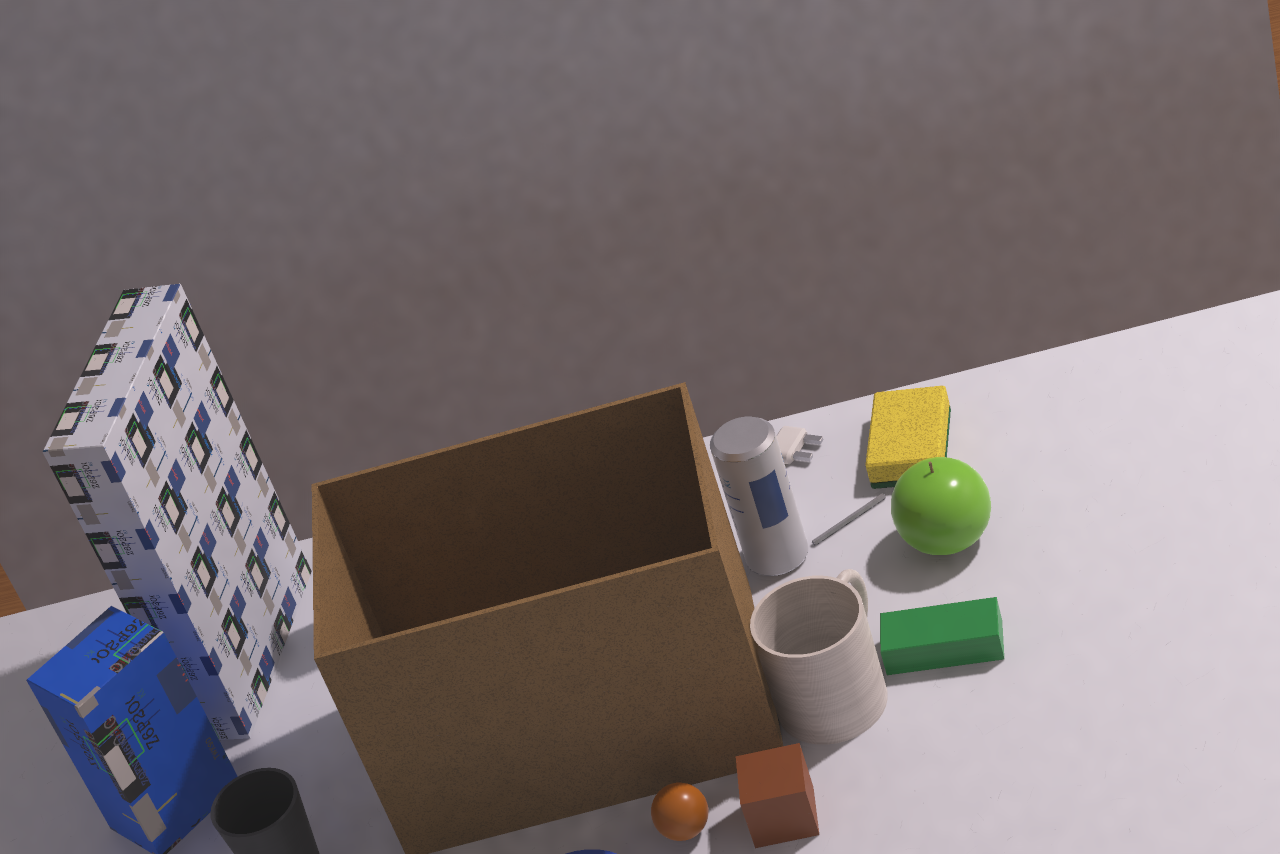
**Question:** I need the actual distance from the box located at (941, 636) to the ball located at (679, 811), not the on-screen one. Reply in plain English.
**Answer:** It comes to 0.25 m.

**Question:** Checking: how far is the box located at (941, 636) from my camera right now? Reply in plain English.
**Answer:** It's roughly 2.03 m from the lens.

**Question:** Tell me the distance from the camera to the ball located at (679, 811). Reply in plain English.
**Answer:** Approximately 1.95 m.

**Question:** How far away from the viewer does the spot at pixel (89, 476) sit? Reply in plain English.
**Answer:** Somewhere near 2.01 m.

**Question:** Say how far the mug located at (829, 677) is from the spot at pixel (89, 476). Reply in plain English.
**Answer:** approx 0.58 m

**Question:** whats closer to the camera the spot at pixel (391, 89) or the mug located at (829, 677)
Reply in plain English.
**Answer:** It looks like the mug located at (829, 677) is nearer.

